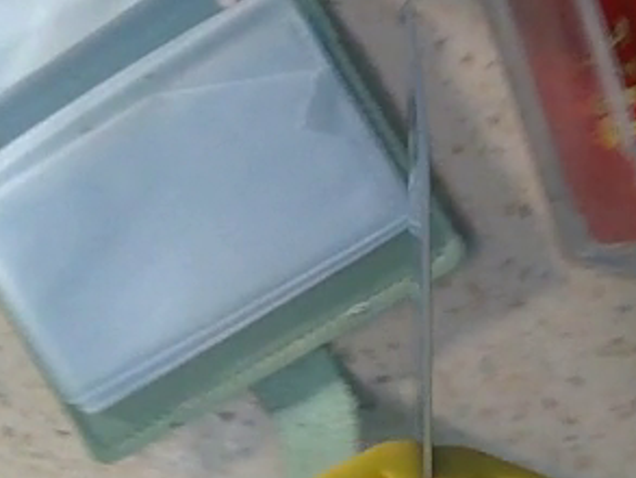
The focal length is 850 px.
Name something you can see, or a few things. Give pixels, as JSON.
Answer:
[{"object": "thin card", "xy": [420, 231]}]

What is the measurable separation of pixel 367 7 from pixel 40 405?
5.02 inches

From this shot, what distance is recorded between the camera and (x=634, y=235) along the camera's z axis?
0.17 metres

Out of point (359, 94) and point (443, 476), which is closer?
point (443, 476)

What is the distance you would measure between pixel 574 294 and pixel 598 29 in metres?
0.06

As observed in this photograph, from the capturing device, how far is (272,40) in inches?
7.37

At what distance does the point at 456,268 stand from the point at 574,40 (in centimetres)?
6.0

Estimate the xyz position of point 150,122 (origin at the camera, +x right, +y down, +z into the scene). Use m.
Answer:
(-0.037, -0.027, 0.197)

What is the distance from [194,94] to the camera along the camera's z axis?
0.19 m

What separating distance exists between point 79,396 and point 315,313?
0.202 ft

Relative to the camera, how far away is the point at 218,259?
0.655 ft

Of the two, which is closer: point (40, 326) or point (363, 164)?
point (363, 164)

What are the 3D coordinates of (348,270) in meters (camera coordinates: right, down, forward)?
(0.007, 0.007, 0.194)

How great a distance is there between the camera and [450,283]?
0.651 ft

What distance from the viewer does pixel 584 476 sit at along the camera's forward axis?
201 millimetres

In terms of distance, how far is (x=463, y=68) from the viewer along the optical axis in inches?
7.42

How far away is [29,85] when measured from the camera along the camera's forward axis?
0.652 feet

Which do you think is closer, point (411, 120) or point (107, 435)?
point (411, 120)
